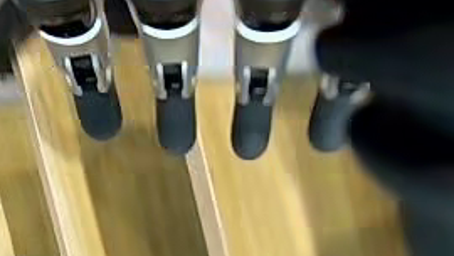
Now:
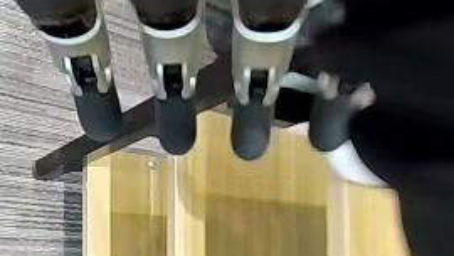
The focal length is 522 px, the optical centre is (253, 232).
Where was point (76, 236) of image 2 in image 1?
out of view
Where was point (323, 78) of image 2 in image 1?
on the gripper
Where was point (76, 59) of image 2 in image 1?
on the gripper
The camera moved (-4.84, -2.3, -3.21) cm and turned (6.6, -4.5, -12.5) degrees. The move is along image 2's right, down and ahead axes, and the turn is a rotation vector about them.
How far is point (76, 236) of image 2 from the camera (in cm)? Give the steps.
Same point in image 1: out of view, so can't triangulate
Estimated depth ≈ 67.9 cm
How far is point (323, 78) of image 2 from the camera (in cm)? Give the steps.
Same point in image 1: it moves with the camera, so can't triangulate
Estimated depth ≈ 12.6 cm
